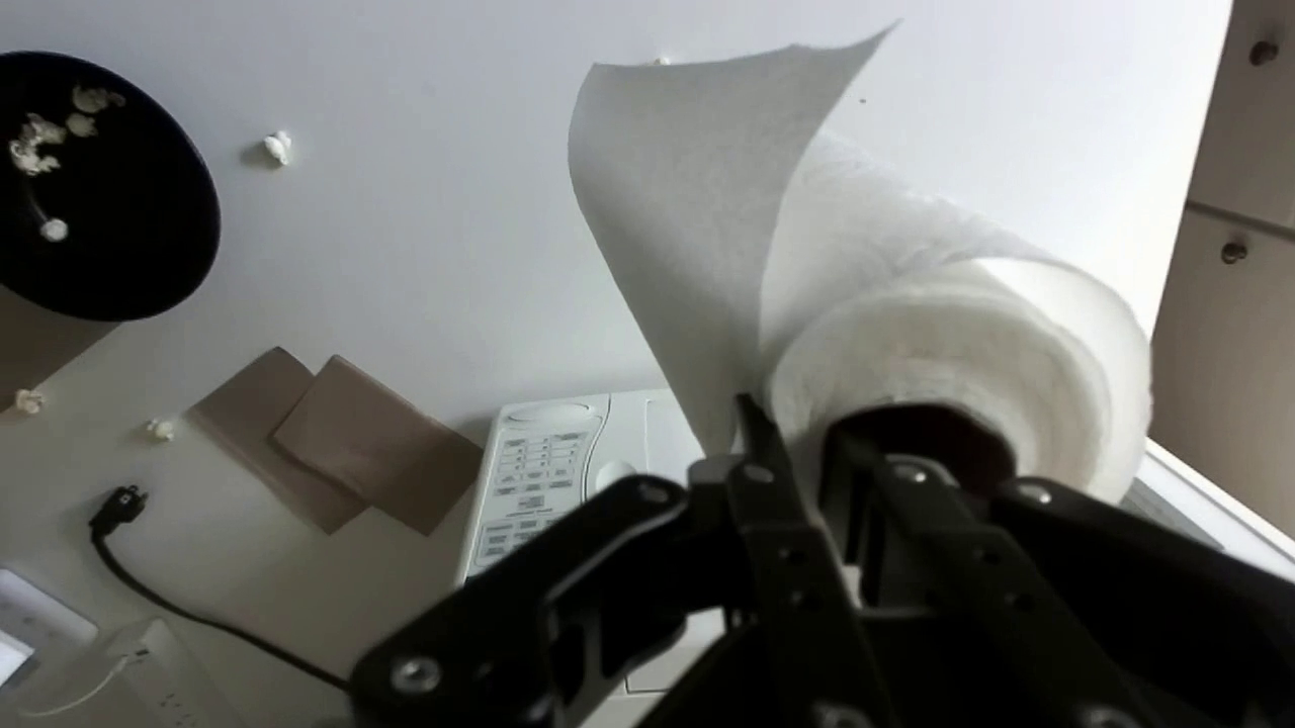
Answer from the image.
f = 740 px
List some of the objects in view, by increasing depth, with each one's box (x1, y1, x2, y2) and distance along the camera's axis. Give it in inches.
black bowl: [0, 52, 220, 322], 22.0 in
brown paper napkin: [0, 286, 116, 412], 23.5 in
brown paper napkin: [190, 348, 367, 534], 24.8 in
brown paper napkin: [274, 356, 482, 535], 25.2 in
black power plug: [89, 485, 149, 537], 25.5 in
white power strip: [0, 569, 98, 704], 27.5 in
white power strip: [104, 620, 244, 728], 28.1 in

